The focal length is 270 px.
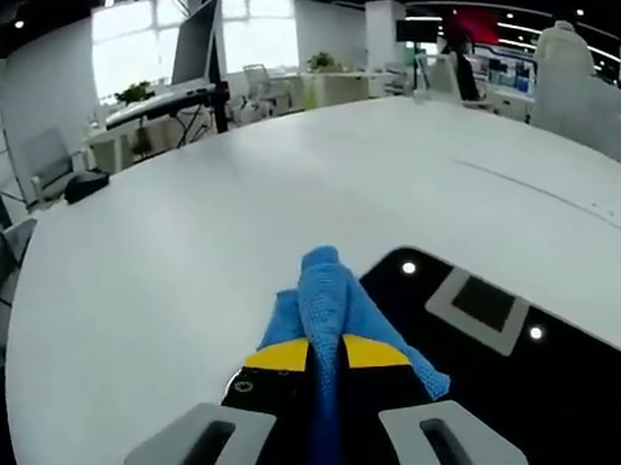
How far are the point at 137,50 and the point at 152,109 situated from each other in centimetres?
432.1

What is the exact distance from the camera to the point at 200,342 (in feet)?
0.453

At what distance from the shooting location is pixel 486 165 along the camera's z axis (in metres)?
0.326

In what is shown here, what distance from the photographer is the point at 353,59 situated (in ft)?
17.843

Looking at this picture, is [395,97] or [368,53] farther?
[368,53]

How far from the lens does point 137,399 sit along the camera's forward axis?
104 mm

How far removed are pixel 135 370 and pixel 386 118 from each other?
64.3cm

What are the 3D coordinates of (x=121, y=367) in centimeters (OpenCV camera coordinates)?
(-11.3, 8.2, 11.9)

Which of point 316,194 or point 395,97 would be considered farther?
point 395,97

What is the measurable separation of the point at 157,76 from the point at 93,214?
4.519 m

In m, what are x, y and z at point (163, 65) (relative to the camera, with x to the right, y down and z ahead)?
(-2.426, -2.696, 3.343)

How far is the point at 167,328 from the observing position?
0.146m

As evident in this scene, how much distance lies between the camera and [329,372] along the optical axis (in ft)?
0.305

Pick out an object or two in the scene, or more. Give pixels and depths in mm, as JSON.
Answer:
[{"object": "blue cleaning cloth", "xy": [329, 290], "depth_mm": 128}]

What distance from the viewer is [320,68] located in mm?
3510

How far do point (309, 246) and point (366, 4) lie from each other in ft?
22.328

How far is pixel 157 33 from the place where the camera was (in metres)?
3.000

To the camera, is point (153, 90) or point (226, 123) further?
point (153, 90)
